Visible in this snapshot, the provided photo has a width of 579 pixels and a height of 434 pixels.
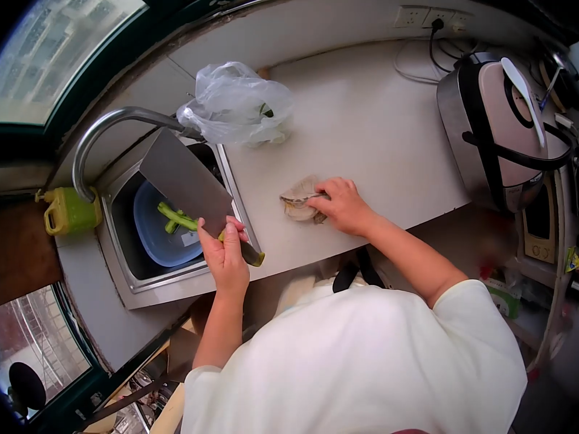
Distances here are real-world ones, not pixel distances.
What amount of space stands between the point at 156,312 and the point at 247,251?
70.8 centimetres

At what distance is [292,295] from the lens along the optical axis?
18.54 inches

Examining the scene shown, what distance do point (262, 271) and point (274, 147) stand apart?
0.297 metres

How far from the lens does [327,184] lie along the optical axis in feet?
1.438

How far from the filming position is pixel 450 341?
0.160 metres

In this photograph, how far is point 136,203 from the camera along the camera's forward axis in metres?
0.656

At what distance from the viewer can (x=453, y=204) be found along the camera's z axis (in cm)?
44.1

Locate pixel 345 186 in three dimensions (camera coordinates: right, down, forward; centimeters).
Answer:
(11.0, -6.1, 42.6)

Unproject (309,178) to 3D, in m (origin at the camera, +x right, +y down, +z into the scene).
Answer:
(0.043, -0.082, 0.469)

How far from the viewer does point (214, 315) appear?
1.015 feet

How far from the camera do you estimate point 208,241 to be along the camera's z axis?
0.283 m

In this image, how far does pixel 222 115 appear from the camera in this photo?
1.266 ft

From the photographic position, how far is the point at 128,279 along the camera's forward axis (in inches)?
23.24

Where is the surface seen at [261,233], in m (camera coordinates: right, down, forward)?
(-0.065, 0.038, 0.516)
